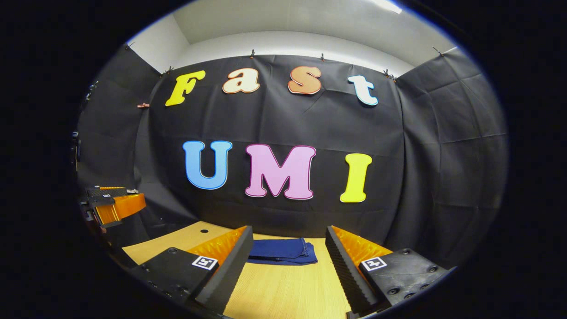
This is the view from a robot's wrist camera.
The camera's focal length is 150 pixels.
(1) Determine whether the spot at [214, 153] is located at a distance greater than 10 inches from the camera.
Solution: yes
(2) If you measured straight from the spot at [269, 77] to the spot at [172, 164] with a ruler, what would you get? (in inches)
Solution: 32.9 inches
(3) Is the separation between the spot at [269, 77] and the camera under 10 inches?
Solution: no
